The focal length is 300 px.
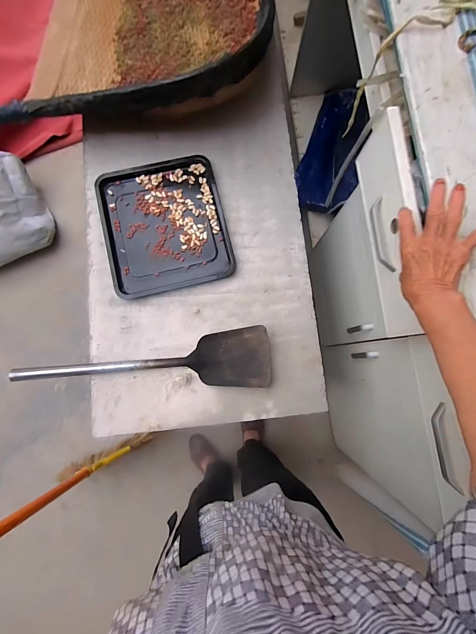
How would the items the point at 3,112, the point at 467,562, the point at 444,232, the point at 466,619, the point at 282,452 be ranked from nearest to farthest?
1. the point at 466,619
2. the point at 467,562
3. the point at 444,232
4. the point at 3,112
5. the point at 282,452

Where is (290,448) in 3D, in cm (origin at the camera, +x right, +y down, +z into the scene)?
(19.8, 49.7, 113.8)

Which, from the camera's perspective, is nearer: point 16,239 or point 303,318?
point 303,318

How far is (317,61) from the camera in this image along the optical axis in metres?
1.03

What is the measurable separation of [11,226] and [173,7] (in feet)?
3.03

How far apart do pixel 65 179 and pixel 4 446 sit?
1.15m

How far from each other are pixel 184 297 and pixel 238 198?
0.856 ft

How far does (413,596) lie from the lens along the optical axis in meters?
0.21

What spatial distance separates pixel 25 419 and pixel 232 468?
2.782 ft

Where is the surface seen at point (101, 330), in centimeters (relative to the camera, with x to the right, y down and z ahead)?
(-28.7, 2.8, 63.6)

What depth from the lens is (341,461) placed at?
1052mm

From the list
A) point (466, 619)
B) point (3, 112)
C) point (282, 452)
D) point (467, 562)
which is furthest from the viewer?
point (282, 452)

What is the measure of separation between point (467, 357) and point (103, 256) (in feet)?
2.14

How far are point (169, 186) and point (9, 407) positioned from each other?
3.704ft

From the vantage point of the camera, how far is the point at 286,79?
1277 millimetres

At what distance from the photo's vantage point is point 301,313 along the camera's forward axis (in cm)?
65.8

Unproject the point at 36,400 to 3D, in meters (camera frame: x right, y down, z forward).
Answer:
(-0.811, 0.335, 1.216)

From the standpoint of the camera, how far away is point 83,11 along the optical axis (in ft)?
2.39

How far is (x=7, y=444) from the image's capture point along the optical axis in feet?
3.92

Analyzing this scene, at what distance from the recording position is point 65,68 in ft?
2.27

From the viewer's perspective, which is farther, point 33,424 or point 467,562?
point 33,424

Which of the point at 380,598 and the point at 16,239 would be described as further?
the point at 16,239

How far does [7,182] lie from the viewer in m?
1.16
